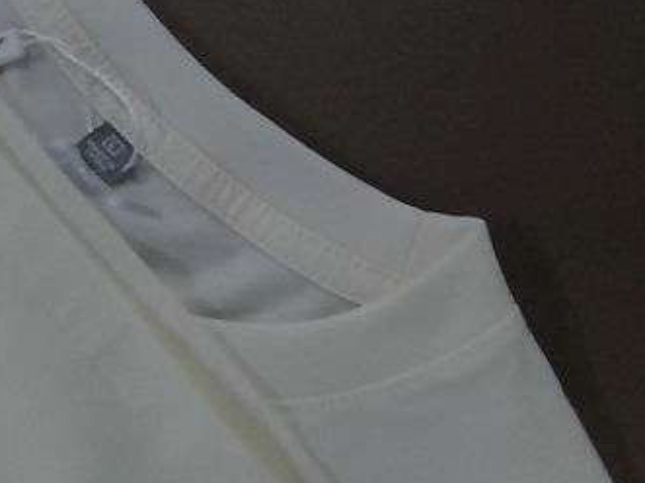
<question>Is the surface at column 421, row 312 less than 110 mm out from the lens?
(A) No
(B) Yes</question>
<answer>A</answer>
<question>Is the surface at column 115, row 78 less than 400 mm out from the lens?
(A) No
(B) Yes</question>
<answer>B</answer>
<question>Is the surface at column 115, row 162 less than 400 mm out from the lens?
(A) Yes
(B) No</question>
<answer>A</answer>
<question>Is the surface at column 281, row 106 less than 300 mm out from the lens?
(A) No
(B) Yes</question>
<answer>B</answer>
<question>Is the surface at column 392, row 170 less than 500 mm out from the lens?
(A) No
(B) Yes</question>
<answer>B</answer>
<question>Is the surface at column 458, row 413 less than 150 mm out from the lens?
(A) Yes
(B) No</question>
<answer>B</answer>
